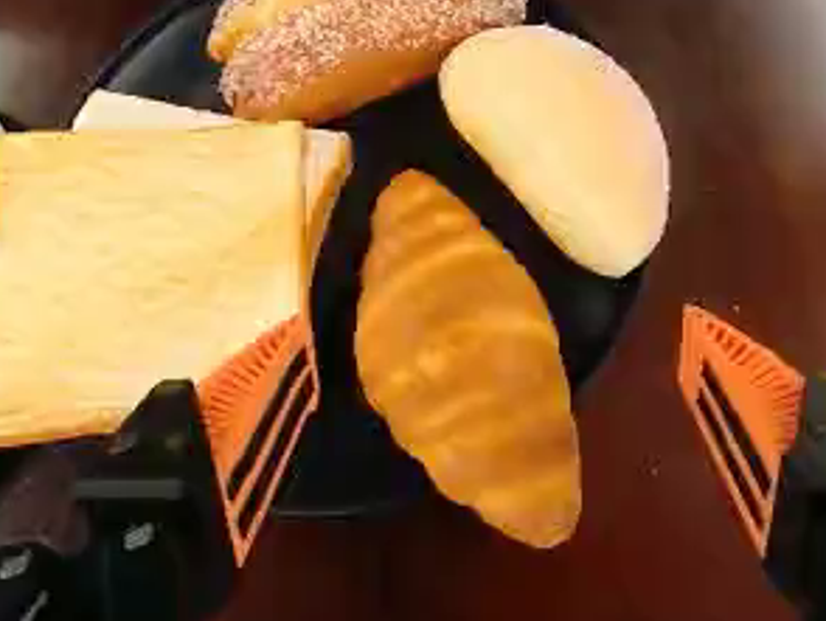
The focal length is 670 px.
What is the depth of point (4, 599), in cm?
10.5
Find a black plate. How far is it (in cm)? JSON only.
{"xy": [352, 467], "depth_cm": 24.1}
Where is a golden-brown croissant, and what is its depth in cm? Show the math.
Position in the image: (459, 352)
Edge pixels: (368, 250), (580, 490)
Apparent span = √((580 − 368)² + (490 − 250)²) = 320 px
Actual span ≈ 10.9 cm
Distance from the camera = focal length × actual span / apparent span = 670 × 10.9 / 320 = 22.8 cm
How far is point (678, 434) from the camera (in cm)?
25.3
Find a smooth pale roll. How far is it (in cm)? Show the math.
Position in the image: (566, 127)
Edge pixels: (484, 35), (659, 236)
Apparent span = √((659 − 484)² + (236 − 35)²) = 267 px
Actual span ≈ 10.2 cm
Distance from the camera = focal length × actual span / apparent span = 670 × 10.2 / 267 = 25.6 cm
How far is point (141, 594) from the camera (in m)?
0.11
